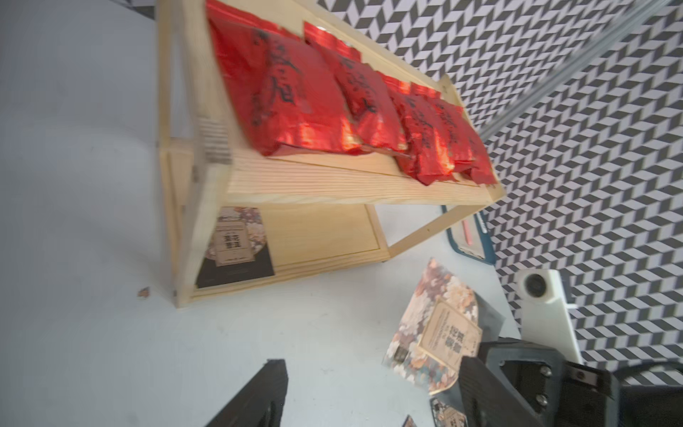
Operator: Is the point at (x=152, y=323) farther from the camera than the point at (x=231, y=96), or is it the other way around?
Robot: point at (x=152, y=323)
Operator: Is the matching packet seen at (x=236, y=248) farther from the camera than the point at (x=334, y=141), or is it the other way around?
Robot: matching packet seen at (x=236, y=248)
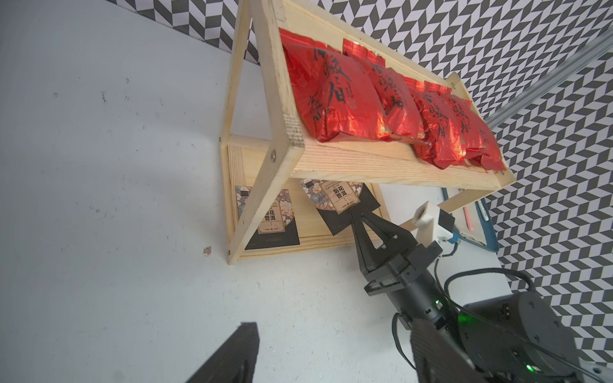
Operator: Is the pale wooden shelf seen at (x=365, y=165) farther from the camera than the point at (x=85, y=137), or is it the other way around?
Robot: point at (x=85, y=137)
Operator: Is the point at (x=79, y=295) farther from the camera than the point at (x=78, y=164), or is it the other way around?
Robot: point at (x=78, y=164)
